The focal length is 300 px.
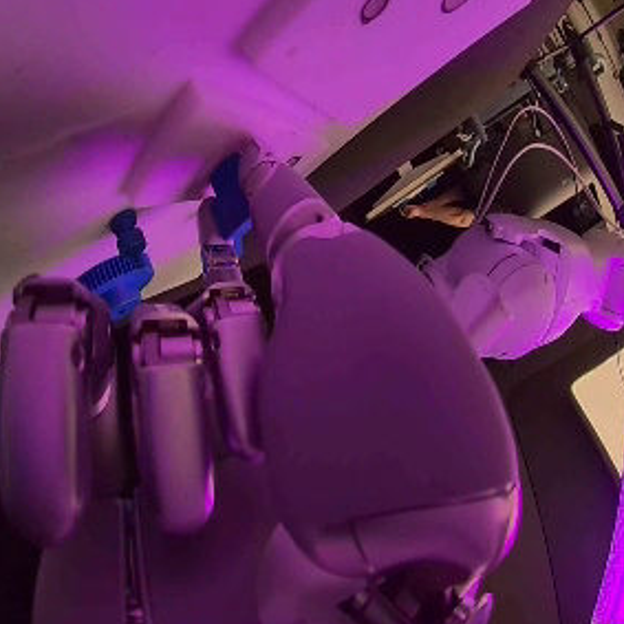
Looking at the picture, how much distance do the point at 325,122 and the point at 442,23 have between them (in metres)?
0.077

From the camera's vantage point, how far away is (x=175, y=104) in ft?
0.258

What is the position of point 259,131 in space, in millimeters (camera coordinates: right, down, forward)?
(-22, -63, 117)

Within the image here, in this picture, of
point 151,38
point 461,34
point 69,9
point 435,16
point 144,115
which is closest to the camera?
point 69,9

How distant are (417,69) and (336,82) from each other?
7.4 centimetres

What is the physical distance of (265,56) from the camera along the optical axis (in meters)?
0.076

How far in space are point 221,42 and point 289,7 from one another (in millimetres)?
22

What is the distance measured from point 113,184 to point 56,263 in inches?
2.01

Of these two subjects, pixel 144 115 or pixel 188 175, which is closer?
pixel 144 115

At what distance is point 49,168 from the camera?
0.062 m

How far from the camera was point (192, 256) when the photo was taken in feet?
0.827

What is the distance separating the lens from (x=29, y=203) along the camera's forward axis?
0.216 ft

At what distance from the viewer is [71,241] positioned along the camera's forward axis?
0.336ft

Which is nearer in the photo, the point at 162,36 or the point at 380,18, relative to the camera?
the point at 162,36

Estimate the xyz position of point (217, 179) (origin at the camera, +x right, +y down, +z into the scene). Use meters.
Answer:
(-0.042, -0.047, 0.121)

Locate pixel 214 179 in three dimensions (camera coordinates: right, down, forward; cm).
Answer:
(-4.3, -4.7, 12.2)

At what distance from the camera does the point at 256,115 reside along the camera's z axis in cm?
10.8

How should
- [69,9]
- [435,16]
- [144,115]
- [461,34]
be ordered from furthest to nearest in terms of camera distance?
1. [461,34]
2. [435,16]
3. [144,115]
4. [69,9]

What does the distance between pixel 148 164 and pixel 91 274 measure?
8.1cm

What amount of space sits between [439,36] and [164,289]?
0.299m

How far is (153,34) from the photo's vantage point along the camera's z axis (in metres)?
0.052

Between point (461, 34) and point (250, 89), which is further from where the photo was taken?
point (461, 34)

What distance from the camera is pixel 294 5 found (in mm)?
65
